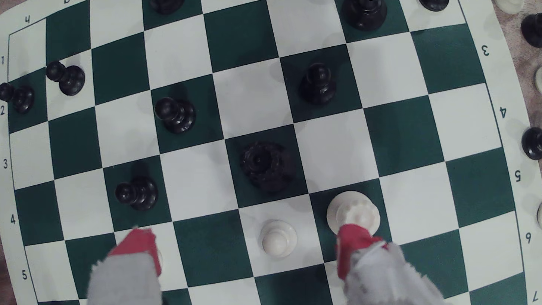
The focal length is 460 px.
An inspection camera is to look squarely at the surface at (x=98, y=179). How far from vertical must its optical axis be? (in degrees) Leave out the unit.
0
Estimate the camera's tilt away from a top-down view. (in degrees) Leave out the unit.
8
